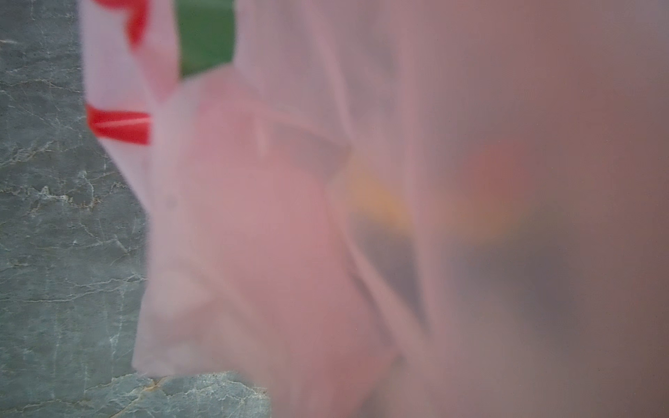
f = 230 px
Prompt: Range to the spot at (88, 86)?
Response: roughly 18.4 cm

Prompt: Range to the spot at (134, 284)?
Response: roughly 16.9 cm

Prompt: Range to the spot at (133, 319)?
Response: roughly 16.5 cm

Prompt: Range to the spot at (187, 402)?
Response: roughly 16.3 cm

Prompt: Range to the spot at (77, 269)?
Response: roughly 16.5 cm

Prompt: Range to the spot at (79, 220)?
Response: roughly 16.9 cm

